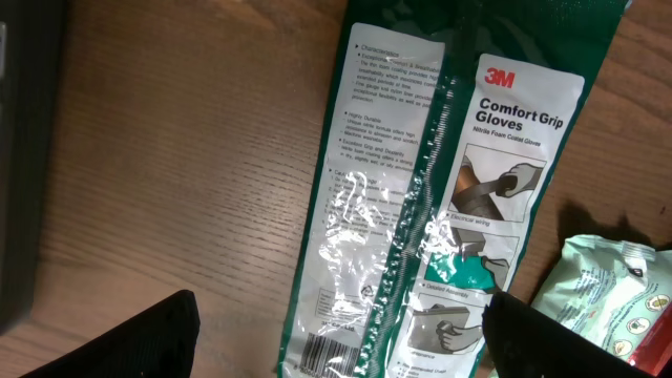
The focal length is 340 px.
[request] If the arm is centered on the package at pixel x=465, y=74 and needs to be centered on the barcode, does it move left or right in the camera view? Return JSON.
[reply] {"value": "left"}
[request] A person facing the same way as the camera: which side of the barcode is the package on for them, right or left? Return JSON.
[reply] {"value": "right"}
